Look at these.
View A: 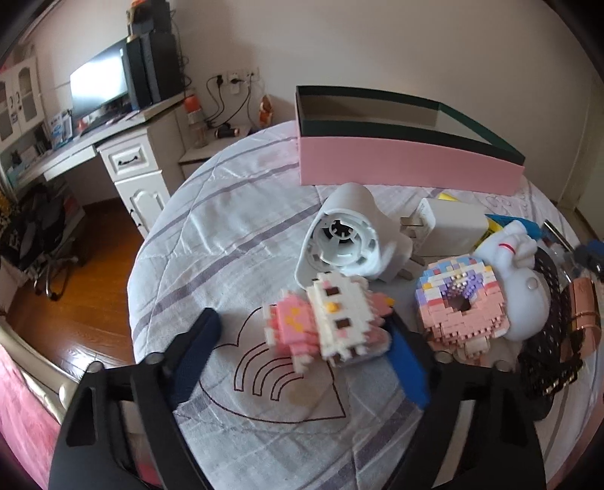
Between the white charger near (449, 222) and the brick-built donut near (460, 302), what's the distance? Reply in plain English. Going straight from the white charger near (449, 222) to the brick-built donut near (460, 302) covers 4.5 centimetres.
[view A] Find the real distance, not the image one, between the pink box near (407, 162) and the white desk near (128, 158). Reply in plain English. The direct distance between the pink box near (407, 162) and the white desk near (128, 158) works out to 97.2 centimetres.
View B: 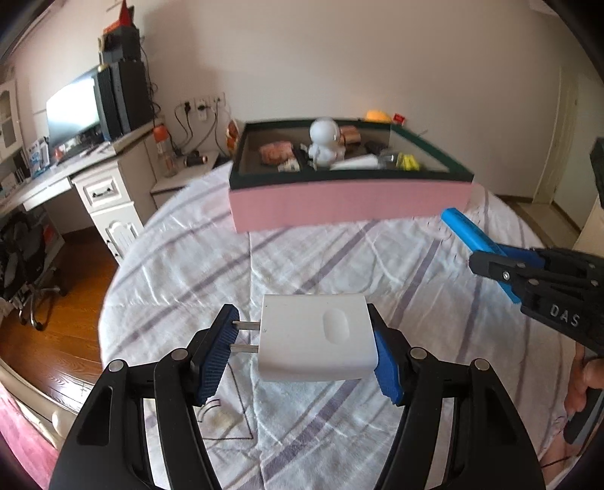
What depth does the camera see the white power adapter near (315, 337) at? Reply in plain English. The camera's distance to the white power adapter near (315, 337) comes out to 8.9 centimetres.
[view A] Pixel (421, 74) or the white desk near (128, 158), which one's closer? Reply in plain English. Between the white desk near (128, 158) and pixel (421, 74), the one closer to the camera is the white desk near (128, 158).
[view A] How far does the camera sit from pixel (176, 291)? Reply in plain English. The photo places pixel (176, 291) at a depth of 11.9 centimetres.
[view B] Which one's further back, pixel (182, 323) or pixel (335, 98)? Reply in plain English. Comparing pixel (182, 323) with pixel (335, 98), the object at greater depth is pixel (335, 98).
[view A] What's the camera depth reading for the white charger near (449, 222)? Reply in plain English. The distance between the lens and the white charger near (449, 222) is 11.1 centimetres.
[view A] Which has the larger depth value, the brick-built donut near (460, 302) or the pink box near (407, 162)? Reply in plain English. Ranking the brick-built donut near (460, 302) and the pink box near (407, 162) by depth, the farther comes out as the pink box.
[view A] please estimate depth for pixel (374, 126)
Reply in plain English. The depth of pixel (374, 126) is 15.2 centimetres.
